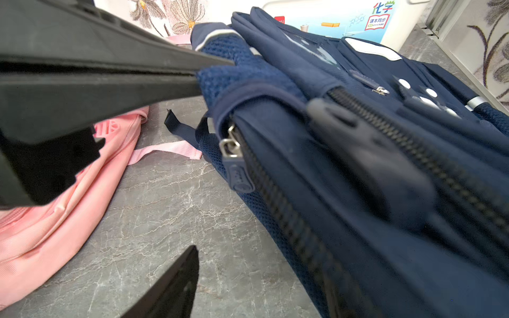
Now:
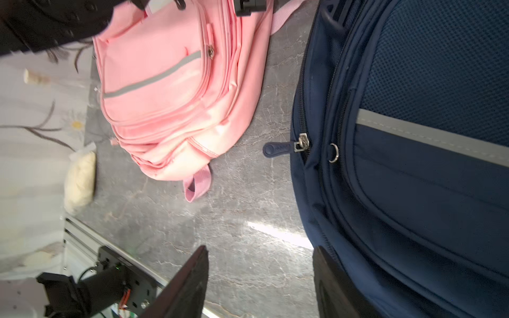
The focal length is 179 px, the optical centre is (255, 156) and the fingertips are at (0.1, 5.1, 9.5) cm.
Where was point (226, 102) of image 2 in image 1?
[39, 229]
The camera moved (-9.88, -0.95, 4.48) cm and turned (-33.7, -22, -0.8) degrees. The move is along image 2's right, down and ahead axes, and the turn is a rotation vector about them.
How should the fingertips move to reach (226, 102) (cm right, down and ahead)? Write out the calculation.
Match in image 1: (39, 229)
Lens distortion: small
With the camera's turn undone = (39, 229) rotated by (33.7, 22, 0.8) degrees = (163, 112)
Disparity in x = 163 - 226 = -63 px
Pixels from centre = 163 - 255 = -92 px
Depth = (focal length · move right - pixels from centre · move ahead) / disparity = (179 · (-9.88) - (-92) · 4.48) / (-63) = (-1768.52 - (-412.16)) / (-63) = -1356.36 / (-63) = 21.5 cm
Right of the camera ≈ -3.6 cm
Down from the camera ≈ -6.0 cm
Offset = (right, down, depth) - fingertips = (-3.6, -6.0, 21.5) - (0.1, 5.1, 9.5) = (-3.7, -11.1, 12.0) cm
Would the fingertips close on that exact spot? no
